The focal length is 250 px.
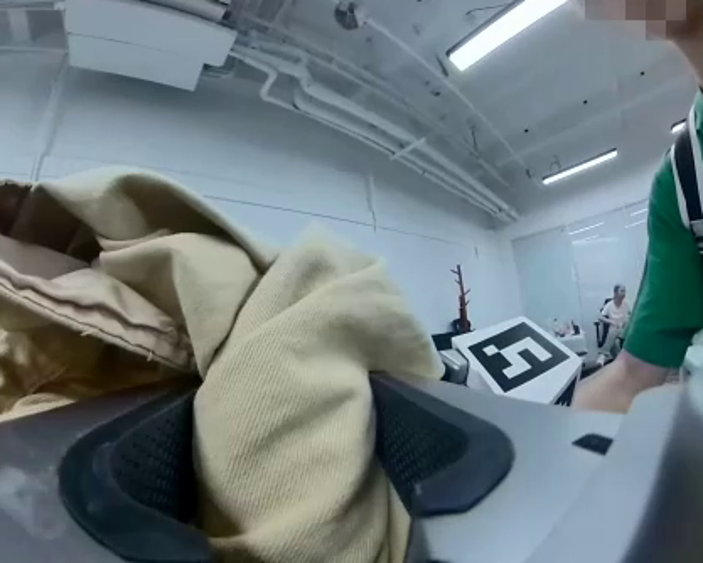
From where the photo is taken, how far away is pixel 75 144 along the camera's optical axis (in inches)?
30.56

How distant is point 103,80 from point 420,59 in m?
2.19

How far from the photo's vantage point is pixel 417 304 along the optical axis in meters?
2.65

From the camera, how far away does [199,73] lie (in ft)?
3.46

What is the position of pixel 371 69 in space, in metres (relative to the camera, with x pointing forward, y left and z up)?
(1.999, -0.300, 1.984)

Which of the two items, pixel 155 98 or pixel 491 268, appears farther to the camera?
pixel 491 268

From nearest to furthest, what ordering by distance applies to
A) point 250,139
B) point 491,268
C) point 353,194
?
point 250,139
point 353,194
point 491,268

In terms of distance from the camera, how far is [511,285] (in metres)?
4.71

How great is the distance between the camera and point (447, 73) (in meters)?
1.59

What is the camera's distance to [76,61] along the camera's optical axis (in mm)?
579

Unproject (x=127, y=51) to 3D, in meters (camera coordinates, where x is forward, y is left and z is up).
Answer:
(0.707, 1.165, 1.286)

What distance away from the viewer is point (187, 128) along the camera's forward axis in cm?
128.3

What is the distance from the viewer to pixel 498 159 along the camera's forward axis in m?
3.71

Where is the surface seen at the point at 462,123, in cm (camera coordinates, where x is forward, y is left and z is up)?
(307.9, -160.4, 205.1)

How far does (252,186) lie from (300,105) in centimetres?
65.6

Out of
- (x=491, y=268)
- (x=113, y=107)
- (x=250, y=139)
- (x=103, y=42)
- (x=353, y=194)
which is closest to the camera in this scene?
(x=103, y=42)

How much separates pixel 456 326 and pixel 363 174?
81.15 inches

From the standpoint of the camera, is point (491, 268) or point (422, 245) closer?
point (422, 245)

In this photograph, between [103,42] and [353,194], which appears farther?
[353,194]

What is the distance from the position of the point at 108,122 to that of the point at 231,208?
3.307 feet

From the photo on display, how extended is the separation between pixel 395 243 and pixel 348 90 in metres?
1.57

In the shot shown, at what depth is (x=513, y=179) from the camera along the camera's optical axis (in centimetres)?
421.8

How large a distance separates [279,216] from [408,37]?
191.1cm
